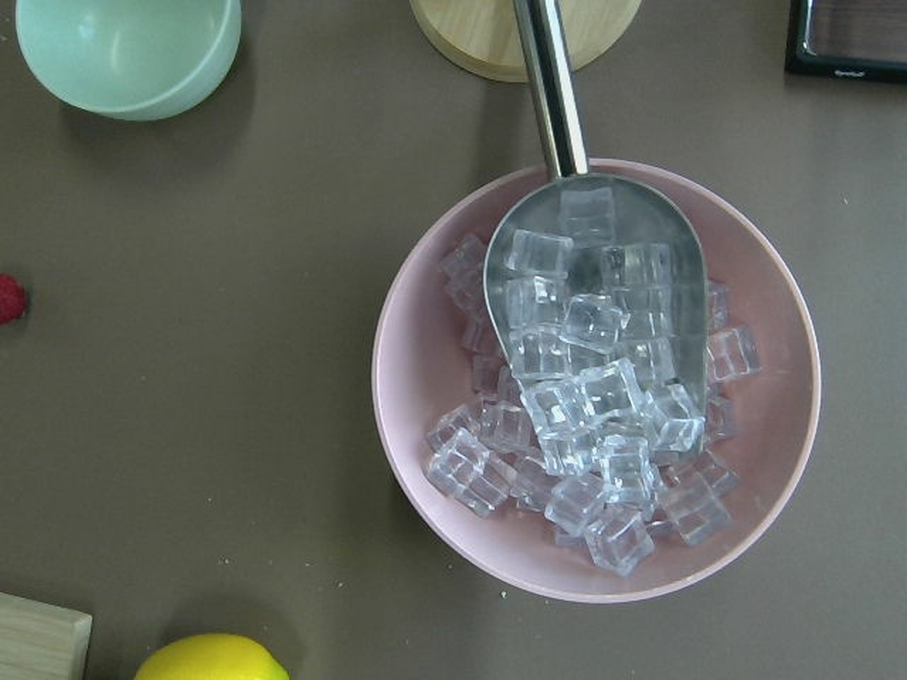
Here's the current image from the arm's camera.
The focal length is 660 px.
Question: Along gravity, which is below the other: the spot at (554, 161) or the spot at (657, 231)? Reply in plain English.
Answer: Of the spot at (554, 161) and the spot at (657, 231), the spot at (657, 231) is lower.

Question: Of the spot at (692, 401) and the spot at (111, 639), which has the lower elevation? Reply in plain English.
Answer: Of the spot at (692, 401) and the spot at (111, 639), the spot at (111, 639) is lower.

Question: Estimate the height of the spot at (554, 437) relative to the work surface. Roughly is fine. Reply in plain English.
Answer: Relative to the work surface, the height of the spot at (554, 437) is 9 centimetres.

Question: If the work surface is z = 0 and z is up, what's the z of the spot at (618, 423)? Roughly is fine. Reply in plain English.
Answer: Measured up from the work surface, the spot at (618, 423) is at 9 centimetres.

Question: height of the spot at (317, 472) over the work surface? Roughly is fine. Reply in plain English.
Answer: The spot at (317, 472) is 0 centimetres above the work surface.

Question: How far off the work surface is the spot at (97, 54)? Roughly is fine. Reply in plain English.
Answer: Measured up from the work surface, the spot at (97, 54) is at 2 centimetres.

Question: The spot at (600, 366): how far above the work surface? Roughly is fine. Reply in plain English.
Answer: Relative to the work surface, the height of the spot at (600, 366) is 9 centimetres.

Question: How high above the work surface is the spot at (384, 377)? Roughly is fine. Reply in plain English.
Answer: Relative to the work surface, the height of the spot at (384, 377) is 9 centimetres.

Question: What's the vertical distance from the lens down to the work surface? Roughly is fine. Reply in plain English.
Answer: The camera is 40 centimetres above the work surface.

